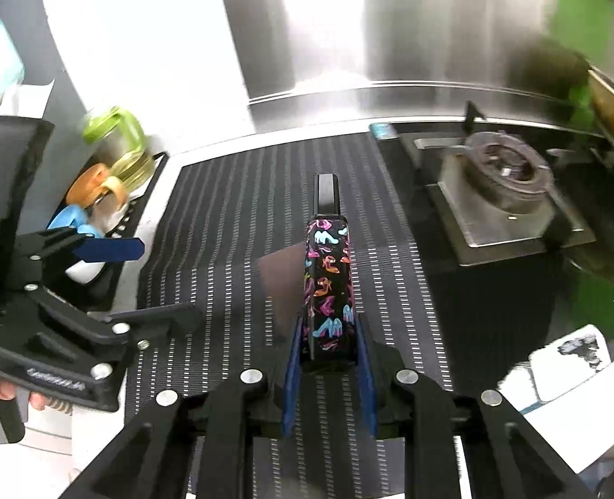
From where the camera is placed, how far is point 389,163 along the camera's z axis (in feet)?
1.096

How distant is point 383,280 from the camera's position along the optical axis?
24.6cm

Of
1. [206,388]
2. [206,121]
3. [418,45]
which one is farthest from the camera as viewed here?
[206,121]

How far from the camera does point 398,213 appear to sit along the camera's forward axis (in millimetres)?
287

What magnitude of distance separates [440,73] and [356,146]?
7.92 inches

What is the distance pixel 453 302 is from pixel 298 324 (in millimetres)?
170

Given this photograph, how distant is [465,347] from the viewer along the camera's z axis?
0.193m

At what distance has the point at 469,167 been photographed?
27.2cm

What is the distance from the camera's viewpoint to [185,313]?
13.1cm

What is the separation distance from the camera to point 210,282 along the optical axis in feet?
0.898

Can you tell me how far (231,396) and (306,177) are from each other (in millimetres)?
309

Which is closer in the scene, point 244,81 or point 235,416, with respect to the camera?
point 235,416

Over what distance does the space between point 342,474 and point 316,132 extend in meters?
0.430

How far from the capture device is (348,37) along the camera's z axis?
313 mm

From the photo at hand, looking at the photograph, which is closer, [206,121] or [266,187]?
[266,187]

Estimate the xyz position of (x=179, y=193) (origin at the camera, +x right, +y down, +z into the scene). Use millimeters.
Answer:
(-188, -82, 375)

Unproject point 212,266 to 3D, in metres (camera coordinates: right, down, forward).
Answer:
(-0.101, 0.018, 0.285)
